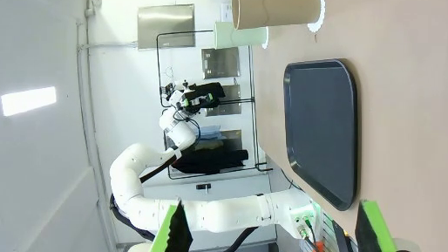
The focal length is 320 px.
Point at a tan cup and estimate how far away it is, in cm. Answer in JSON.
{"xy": [259, 5], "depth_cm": 53.0}
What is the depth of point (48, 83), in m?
2.655
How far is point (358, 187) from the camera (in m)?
0.497
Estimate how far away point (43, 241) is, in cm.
213.9
